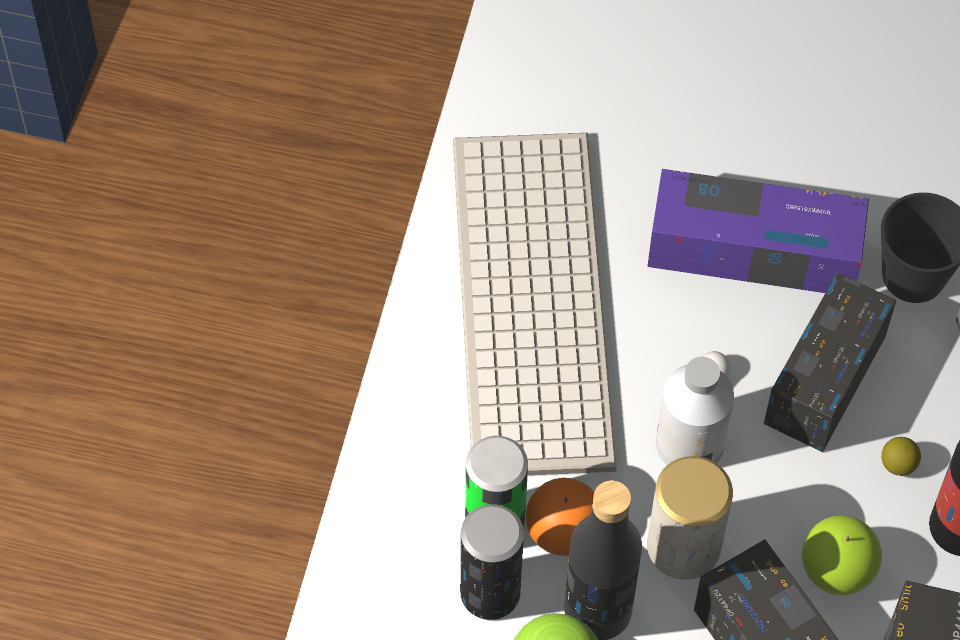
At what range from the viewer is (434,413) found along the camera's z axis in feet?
7.992

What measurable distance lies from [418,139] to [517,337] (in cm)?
94.4

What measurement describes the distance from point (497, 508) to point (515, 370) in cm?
22.9

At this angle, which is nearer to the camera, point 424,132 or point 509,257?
point 509,257

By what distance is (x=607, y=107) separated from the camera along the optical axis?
259.9 centimetres

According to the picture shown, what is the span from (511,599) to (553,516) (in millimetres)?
81

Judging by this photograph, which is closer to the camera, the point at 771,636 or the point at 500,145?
the point at 771,636

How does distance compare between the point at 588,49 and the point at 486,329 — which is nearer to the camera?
the point at 486,329

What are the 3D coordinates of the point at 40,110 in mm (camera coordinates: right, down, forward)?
(-543, -259, 3293)

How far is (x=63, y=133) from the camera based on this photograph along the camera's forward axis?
3334mm

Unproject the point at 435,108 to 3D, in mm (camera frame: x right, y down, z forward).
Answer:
(-57, -269, 3384)

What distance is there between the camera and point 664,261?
2498 millimetres

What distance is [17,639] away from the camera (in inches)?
119.30

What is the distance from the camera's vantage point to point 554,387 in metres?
2.431

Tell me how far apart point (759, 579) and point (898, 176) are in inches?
19.23

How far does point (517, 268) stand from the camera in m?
2.491

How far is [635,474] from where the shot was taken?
2408 mm
